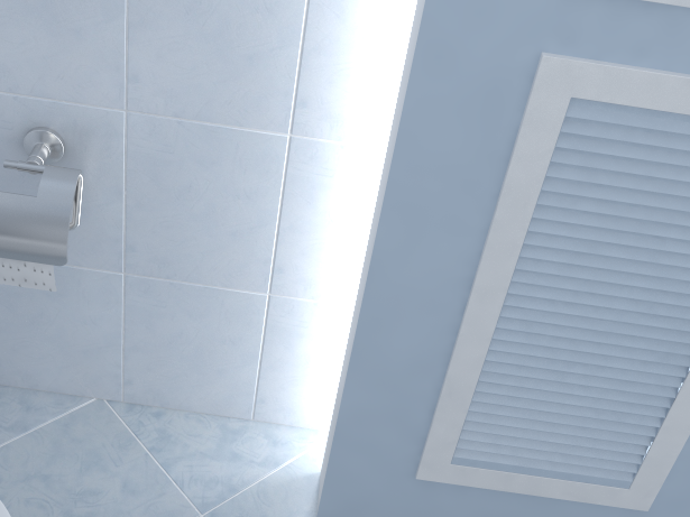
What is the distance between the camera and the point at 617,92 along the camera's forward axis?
1208 millimetres

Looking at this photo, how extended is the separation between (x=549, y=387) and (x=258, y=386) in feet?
1.91

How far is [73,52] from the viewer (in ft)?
4.73

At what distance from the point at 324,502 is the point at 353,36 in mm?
832

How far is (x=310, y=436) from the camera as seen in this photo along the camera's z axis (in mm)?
1936

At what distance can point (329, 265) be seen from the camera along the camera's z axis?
1681 millimetres

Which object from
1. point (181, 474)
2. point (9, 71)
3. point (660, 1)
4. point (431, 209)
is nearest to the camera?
point (660, 1)

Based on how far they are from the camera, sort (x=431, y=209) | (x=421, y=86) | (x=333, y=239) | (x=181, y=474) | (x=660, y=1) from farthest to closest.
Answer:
(x=181, y=474), (x=333, y=239), (x=431, y=209), (x=421, y=86), (x=660, y=1)

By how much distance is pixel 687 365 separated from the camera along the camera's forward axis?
1.50 meters

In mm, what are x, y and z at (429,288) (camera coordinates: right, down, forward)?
(121, 43, 1438)

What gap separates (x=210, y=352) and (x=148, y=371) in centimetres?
13

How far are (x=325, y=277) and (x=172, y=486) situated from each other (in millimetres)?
480

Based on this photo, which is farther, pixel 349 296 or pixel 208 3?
pixel 349 296

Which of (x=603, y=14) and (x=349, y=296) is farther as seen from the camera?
(x=349, y=296)

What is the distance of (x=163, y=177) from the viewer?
1.58 meters

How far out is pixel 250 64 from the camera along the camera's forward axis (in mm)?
1442

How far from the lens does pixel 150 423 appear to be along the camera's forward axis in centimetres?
190

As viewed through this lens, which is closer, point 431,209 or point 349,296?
point 431,209

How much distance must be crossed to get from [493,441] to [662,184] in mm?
543

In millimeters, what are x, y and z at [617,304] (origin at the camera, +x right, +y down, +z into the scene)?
(389, 65, 1432)

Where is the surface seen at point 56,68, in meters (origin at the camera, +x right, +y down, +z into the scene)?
(-0.43, -0.28, 1.46)

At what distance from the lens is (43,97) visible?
1495 millimetres

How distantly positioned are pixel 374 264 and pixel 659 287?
0.40 meters
